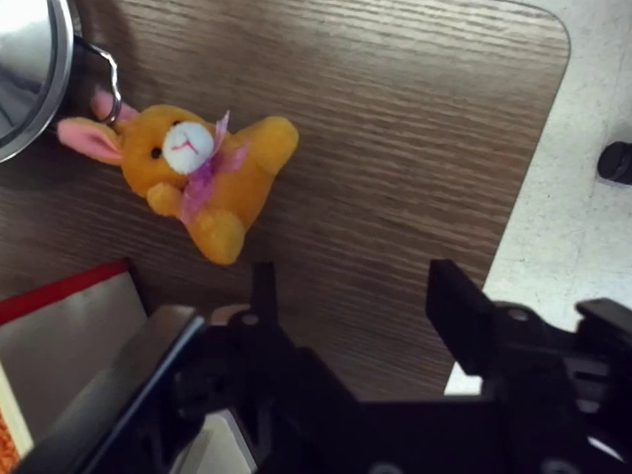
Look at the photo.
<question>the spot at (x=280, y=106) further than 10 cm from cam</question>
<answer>yes</answer>
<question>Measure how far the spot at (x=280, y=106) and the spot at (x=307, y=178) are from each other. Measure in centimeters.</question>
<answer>~3 cm</answer>
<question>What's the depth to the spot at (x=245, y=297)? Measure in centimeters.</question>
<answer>~22 cm</answer>
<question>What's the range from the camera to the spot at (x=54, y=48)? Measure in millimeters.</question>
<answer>~172 mm</answer>
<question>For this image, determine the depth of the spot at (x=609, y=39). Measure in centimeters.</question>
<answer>~83 cm</answer>
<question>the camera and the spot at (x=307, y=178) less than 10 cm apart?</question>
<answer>no</answer>
